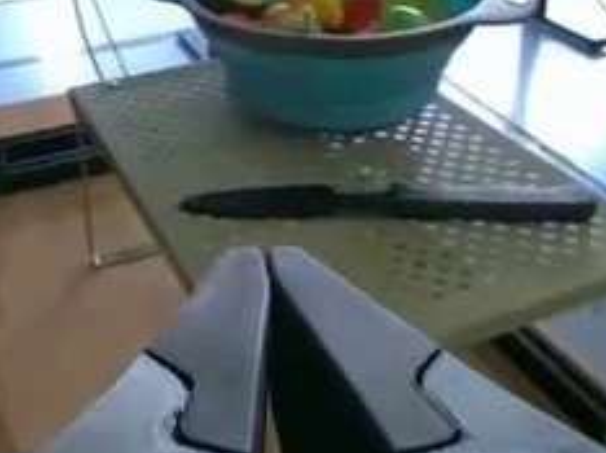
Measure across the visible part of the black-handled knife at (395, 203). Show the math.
Real size ≈ 21.6 cm
Edges: (179, 203), (596, 203)
Size in pixels = 596 − 179 = 417 px
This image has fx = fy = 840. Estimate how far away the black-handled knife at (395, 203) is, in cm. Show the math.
Distance = focal length × real size / size in pixels = 840 × 21.6 / 417 = 43.5 cm
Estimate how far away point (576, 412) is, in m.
0.507
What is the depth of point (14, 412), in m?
0.529
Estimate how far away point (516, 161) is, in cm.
48.0
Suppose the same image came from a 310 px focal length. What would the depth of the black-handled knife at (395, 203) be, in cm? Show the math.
Distance = focal length × real size / size in pixels = 310 × 21.6 / 417 = 16.1 cm
